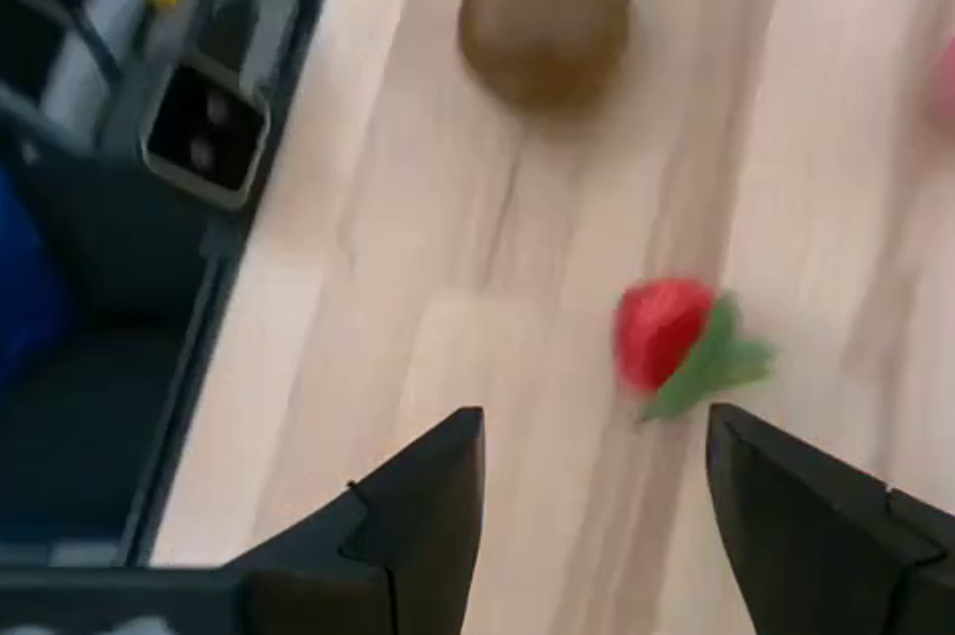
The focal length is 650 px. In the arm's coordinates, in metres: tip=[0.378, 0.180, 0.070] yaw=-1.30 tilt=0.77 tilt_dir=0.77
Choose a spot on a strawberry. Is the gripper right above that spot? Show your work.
Strawberry: pixel (670, 338)
Going straight down, the gripper lands at: (687, 465)
Gap right in the image ≈ 0.004 m
Gap up in the image ≈ 0.028 m
Image right, in the arm's axes = (cos(yaw), sin(yaw)) = (cos(-1.30), sin(-1.30)) = (0.267, -0.964)
Image up, in the arm's axes = (-sin(yaw), cos(yaw)) = (0.964, 0.267)
Move = gap right * image right + gap up * image up = 0.004 * (0.267, -0.964) + 0.028 * (0.964, 0.267) = (0.028, 0.004) m
Goal = tip + move = (0.378, 0.180) + (0.028, 0.004) = (0.406, 0.184) m
Length of the move = sqrt(0.028^2 + 0.004^2) = 0.028 m
Lined up (within 0.02 m)? 0.028 >= 0.02, so no
